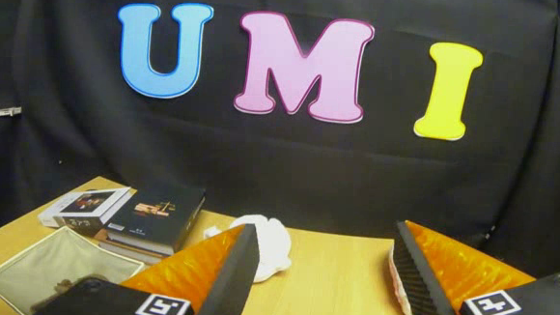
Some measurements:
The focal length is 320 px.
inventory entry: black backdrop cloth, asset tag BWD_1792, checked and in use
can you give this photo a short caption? gripper over a wooden table with books and a letter display
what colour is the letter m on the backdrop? pink
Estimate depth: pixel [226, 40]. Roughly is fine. 809 millimetres
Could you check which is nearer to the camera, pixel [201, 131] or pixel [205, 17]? pixel [205, 17]
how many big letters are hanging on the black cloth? three letters
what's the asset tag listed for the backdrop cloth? the backdrop cloth's asset tag is BWD_1792.
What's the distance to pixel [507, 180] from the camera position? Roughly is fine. 863 millimetres
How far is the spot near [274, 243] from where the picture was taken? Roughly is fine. 649 millimetres
